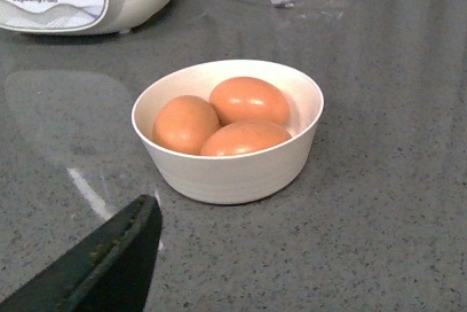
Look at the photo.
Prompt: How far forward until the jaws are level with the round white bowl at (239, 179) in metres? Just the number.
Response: 0.118

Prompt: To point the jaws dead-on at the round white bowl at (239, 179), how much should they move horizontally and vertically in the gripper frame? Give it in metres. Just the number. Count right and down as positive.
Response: -0.040, 0.089

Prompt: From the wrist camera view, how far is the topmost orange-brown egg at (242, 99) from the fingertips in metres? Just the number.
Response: 0.208

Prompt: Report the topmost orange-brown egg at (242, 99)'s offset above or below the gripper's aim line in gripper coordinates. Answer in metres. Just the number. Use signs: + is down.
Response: 0.078

